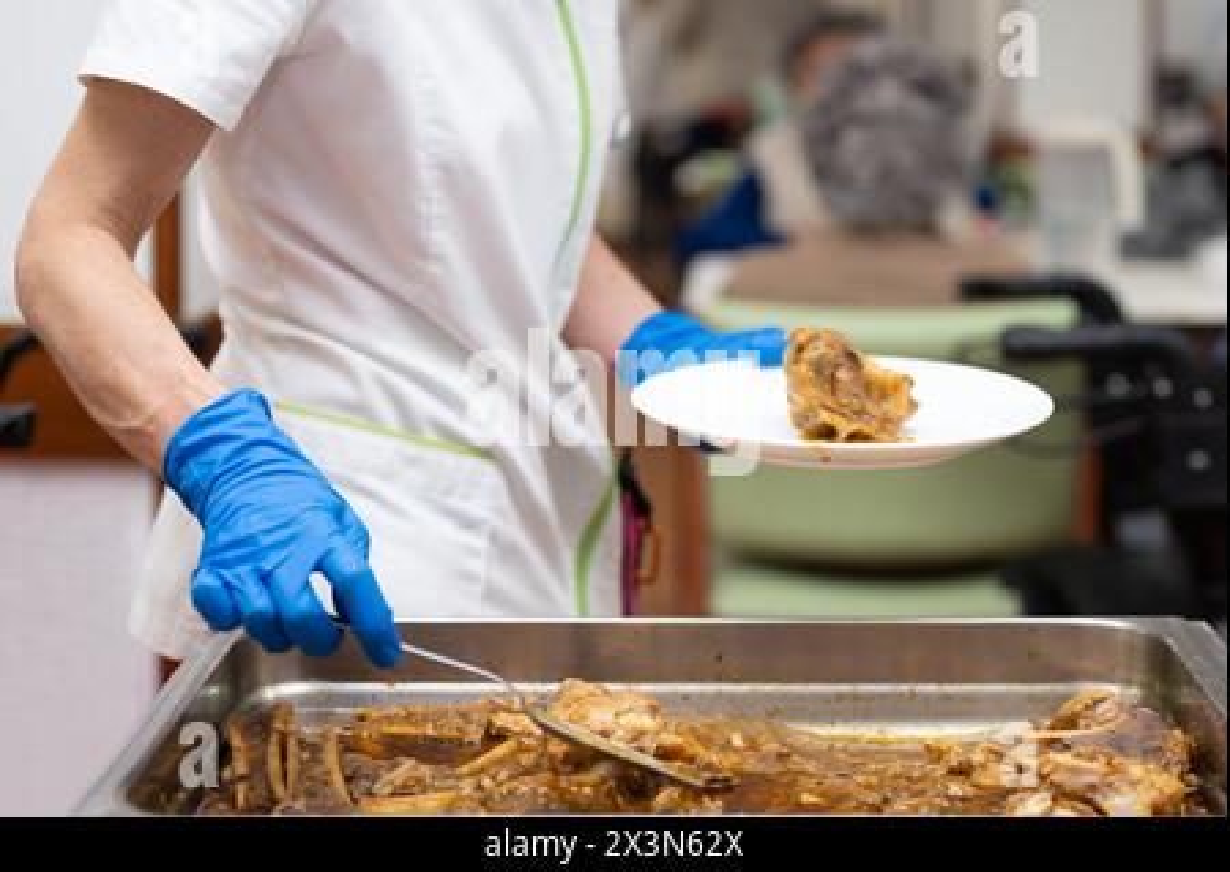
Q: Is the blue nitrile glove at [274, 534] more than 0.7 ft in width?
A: No.
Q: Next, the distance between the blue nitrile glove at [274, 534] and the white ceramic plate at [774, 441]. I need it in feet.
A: ~0.9 ft.
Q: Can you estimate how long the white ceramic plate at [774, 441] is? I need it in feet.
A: ~0.8 ft.
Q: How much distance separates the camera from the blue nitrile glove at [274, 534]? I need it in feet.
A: ~5.2 ft.
